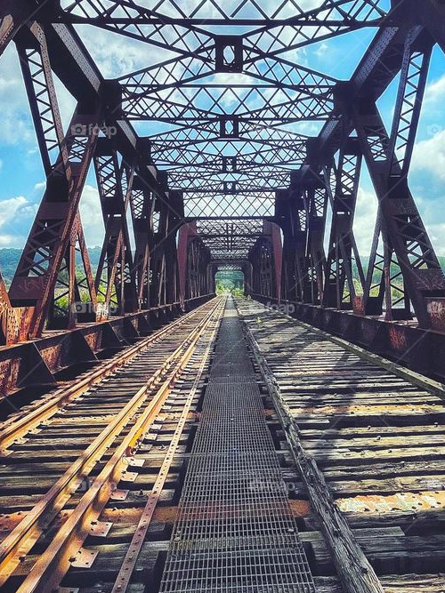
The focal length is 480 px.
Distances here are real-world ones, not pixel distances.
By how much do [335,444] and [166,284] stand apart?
20.1m

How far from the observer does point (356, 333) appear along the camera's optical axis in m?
11.7

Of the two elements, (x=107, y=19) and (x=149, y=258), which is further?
(x=149, y=258)

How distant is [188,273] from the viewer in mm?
35198

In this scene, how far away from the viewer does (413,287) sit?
7852mm

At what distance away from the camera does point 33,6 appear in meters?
7.61

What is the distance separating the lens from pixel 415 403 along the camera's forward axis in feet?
18.9

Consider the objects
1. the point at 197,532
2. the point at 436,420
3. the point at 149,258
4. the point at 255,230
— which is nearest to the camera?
the point at 197,532

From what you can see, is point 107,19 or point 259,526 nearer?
point 259,526

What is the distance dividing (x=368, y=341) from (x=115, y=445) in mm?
6796

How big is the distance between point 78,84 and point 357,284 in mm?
8560

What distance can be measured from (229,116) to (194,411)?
966 centimetres

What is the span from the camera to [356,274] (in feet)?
41.2

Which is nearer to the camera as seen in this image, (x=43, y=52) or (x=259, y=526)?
(x=259, y=526)

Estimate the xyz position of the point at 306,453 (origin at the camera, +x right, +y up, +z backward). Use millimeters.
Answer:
(767, -1374, -4328)

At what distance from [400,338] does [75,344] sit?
6116 mm

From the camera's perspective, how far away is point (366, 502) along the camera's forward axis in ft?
11.4

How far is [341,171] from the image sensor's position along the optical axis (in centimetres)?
1328

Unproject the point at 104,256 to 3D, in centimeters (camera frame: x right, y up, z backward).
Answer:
(-304, 112, -1266)

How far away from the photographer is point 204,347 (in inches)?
516

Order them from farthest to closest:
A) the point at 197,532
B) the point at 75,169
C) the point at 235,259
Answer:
the point at 235,259 → the point at 75,169 → the point at 197,532

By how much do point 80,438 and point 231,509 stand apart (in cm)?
237

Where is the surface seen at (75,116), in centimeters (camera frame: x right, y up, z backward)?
(-358, 449, -1160)
